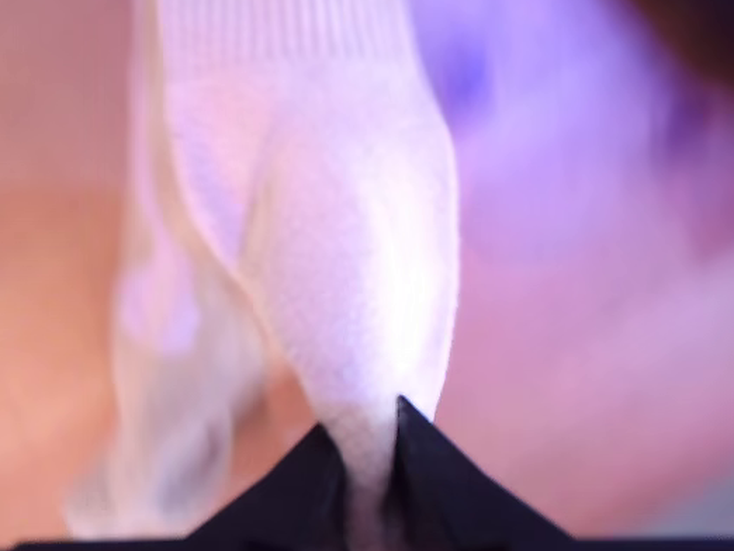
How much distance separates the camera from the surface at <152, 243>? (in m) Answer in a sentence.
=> From where the picture was taken, the surface at <152, 243> is about 0.22 m away.
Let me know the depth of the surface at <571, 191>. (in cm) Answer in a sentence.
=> The distance from the camera to the surface at <571, 191> is 24 cm.
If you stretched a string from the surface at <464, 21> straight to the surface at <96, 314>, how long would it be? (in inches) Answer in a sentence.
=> The actual distance between the surface at <464, 21> and the surface at <96, 314> is close to 7 in.
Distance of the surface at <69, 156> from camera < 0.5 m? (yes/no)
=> Yes
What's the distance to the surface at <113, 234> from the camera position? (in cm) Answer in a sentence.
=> The surface at <113, 234> is at a depth of 23 cm.
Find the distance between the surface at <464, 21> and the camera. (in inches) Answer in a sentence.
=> Relative to the camera, the surface at <464, 21> sits at a depth of 9 in.
